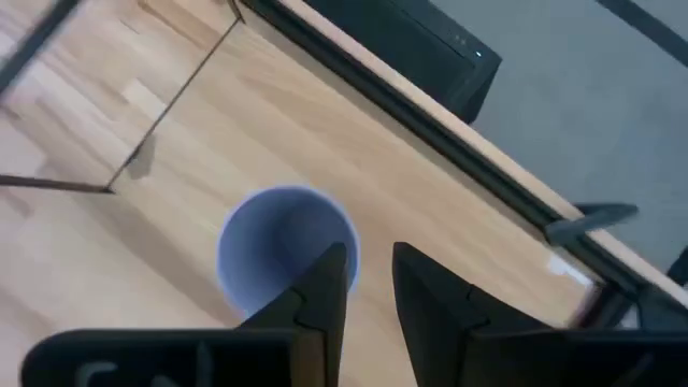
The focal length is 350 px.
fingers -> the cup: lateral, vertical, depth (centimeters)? 6.4 centimeters to the left, 6.0 centimeters down, 8.8 centimeters forward
